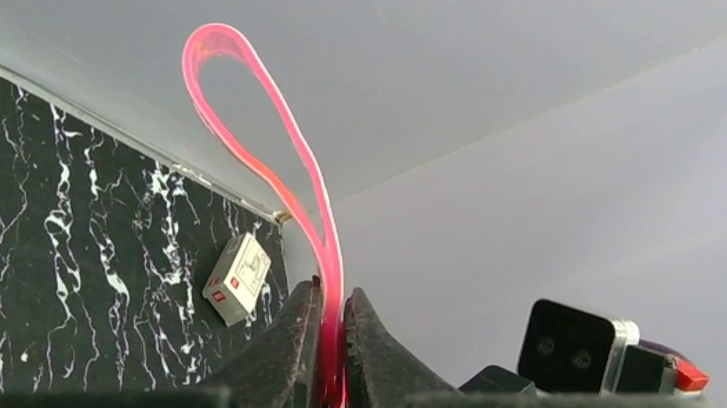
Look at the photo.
1. Tell me the width of the small white box in the real world.
(a) 10.9cm
(b) 6.1cm
(c) 3.4cm
(d) 1.9cm
b
